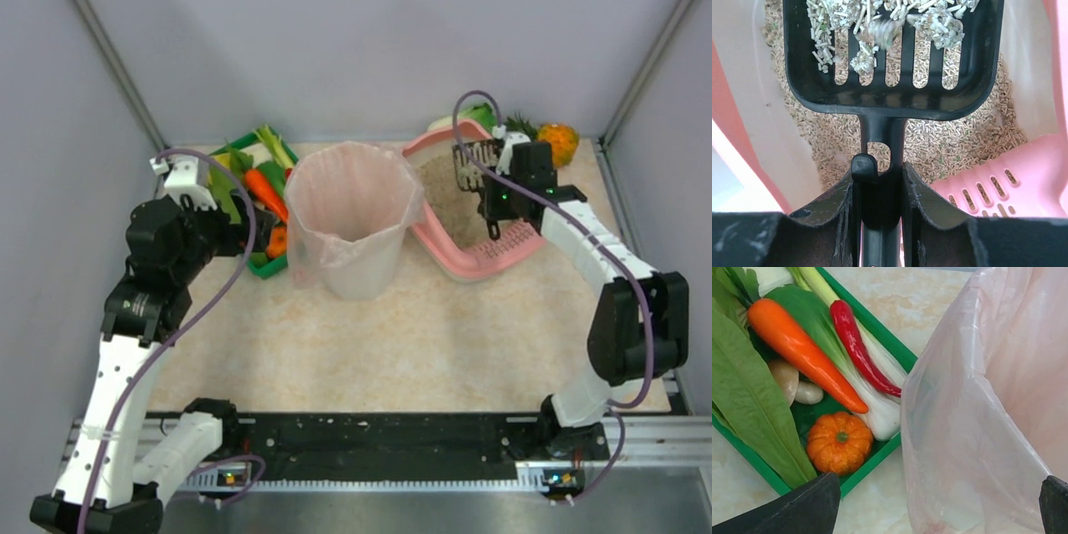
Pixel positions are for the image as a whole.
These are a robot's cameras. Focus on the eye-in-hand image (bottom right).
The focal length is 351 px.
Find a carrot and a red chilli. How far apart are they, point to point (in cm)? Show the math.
Carrot: at (799, 354), depth ≈ 39.8 cm
Red chilli: at (858, 347), depth ≈ 43.9 cm
Difference across the image ≈ 6.2 cm
Depth difference = 43.9 - 39.8 = 4.1 cm
Distance = √(difference across the image² + depth difference²) = √(6.2² + 4.1²) = 7.4 cm
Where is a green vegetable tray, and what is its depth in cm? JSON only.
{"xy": [866, 469], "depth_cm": 40.2}
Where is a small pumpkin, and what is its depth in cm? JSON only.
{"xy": [838, 441], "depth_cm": 41.1}
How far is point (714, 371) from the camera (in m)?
0.341
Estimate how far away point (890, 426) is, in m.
0.438
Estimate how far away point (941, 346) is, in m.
0.251
